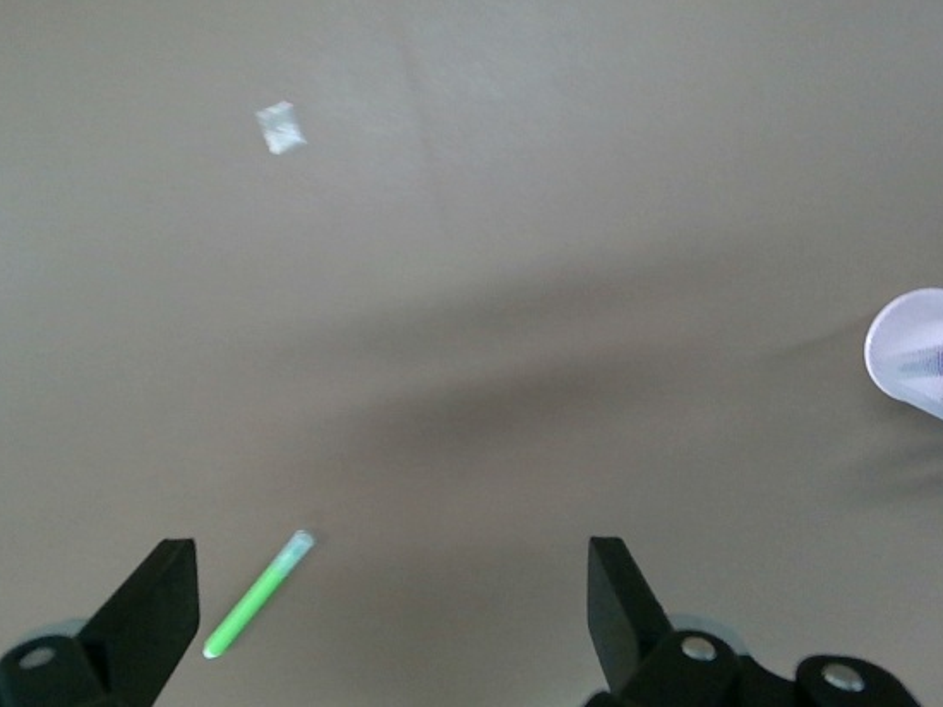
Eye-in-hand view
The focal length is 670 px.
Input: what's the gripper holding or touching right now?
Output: nothing visible
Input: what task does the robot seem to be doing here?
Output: It looks like it's about to pick up the green stick, perhaps to put it in the white cup-like container.
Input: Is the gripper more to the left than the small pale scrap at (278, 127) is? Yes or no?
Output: No.
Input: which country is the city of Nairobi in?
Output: Nairobi is in Kenya.
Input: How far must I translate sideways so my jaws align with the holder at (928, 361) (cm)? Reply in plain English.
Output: Best guess: 32 cm to the right.
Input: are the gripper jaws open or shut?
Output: The jaws are wide open.
